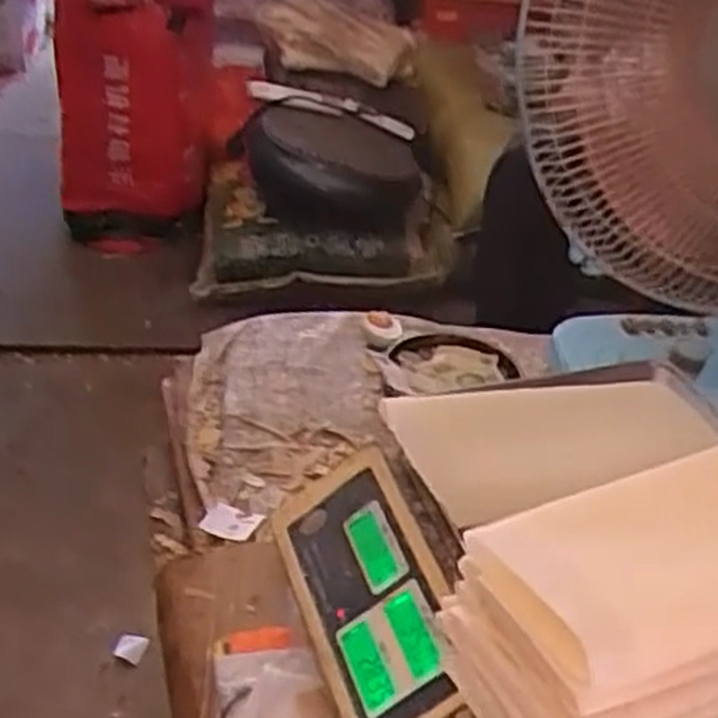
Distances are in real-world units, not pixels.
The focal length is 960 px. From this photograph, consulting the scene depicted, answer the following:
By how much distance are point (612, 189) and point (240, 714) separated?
505mm

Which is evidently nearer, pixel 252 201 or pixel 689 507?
pixel 689 507

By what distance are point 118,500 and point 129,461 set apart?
7.6 centimetres

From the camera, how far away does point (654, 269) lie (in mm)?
824

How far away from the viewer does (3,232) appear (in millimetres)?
1917

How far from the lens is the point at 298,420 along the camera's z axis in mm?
866

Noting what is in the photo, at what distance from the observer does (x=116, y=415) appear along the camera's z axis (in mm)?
1533

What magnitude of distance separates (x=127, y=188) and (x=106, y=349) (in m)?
0.39

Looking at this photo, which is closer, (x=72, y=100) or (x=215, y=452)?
(x=215, y=452)

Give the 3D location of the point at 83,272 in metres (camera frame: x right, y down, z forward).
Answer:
(-0.533, -0.167, 1.860)

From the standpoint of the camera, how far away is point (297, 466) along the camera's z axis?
818 mm

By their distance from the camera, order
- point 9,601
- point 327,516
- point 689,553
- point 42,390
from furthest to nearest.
point 42,390
point 9,601
point 327,516
point 689,553

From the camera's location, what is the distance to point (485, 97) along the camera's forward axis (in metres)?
2.03

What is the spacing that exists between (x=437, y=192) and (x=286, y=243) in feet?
1.06

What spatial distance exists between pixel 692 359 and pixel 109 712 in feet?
2.54

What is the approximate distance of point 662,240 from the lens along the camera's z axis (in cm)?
80.8

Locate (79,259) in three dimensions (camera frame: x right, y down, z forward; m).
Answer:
(-0.549, -0.196, 1.890)

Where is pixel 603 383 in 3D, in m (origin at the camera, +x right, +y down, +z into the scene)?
(0.176, 0.018, 0.700)

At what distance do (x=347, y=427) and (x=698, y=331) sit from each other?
38.4 centimetres

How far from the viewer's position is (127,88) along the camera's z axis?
176.7 centimetres

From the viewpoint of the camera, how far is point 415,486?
0.63m

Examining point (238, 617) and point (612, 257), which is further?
point (612, 257)

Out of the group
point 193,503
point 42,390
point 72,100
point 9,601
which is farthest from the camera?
point 72,100
